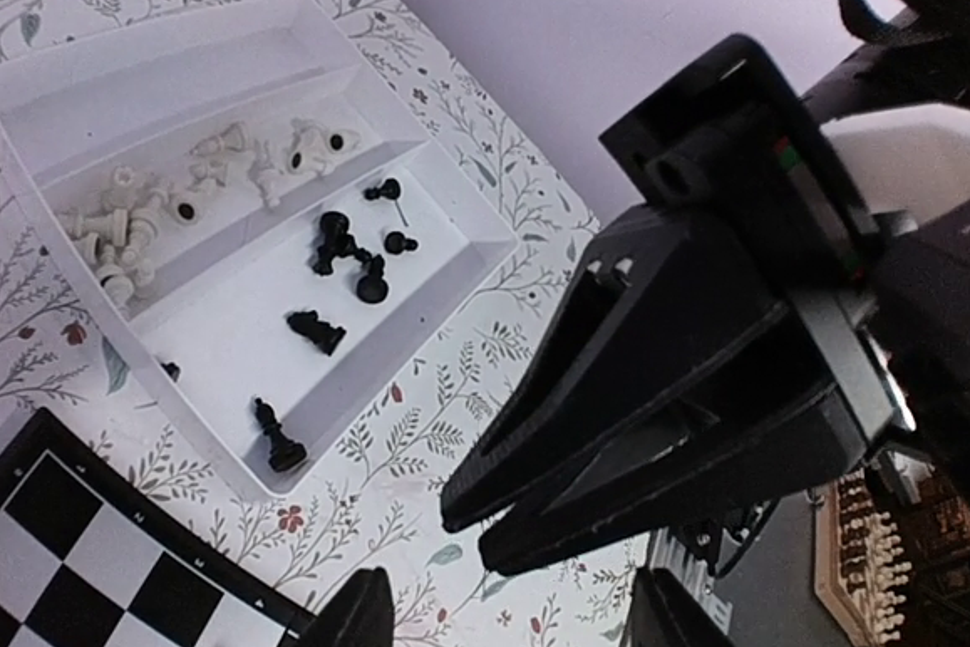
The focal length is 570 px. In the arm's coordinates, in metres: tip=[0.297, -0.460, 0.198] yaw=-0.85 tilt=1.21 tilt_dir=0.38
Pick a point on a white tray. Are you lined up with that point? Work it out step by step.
White tray: at (126, 96)
Where the gripper would land, going straight down: (239, 613)
Gap right in the image ~ -0.149 m
Gap up in the image ~ 0.250 m
Image right, in the arm's axes = (cos(yaw), sin(yaw)) = (cos(-0.85), sin(-0.85)) = (0.660, -0.751)
Image up, in the arm's axes = (-sin(yaw), cos(yaw)) = (0.751, 0.660)
Move = gap right * image right + gap up * image up = -0.149 * (0.660, -0.751) + 0.250 * (0.751, 0.660) = (0.089, 0.277) m
Target = tip + move = (0.297, -0.460) + (0.089, 0.277) = (0.386, -0.183) m
Length of the move = sqrt(0.089**2 + 0.277**2) = 0.291 m
Lined up (within 0.02 m)? 0.291 >= 0.02, so no
